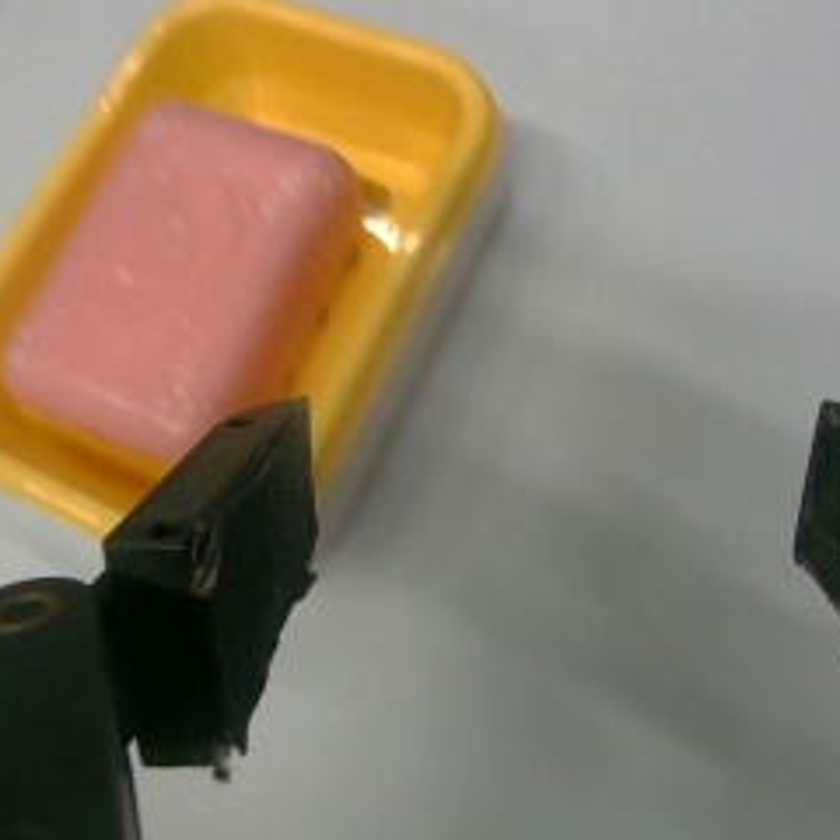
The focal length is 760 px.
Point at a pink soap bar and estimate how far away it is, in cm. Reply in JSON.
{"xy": [159, 337], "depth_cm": 15.3}
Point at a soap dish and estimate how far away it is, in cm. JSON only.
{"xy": [285, 64], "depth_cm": 19.1}
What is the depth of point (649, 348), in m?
0.187
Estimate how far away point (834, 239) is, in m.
0.191
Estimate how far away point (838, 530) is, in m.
0.091
